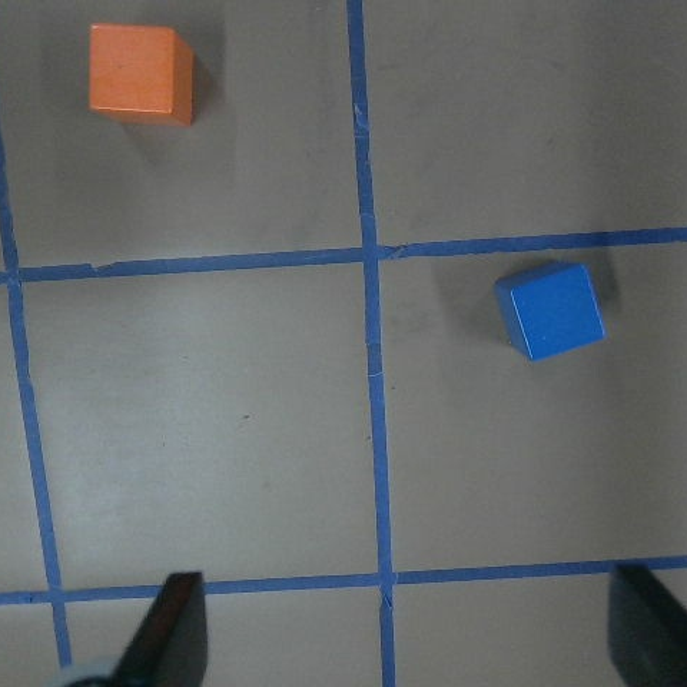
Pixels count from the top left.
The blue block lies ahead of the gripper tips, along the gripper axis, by 25cm.
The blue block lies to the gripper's right.
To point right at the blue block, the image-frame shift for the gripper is up.
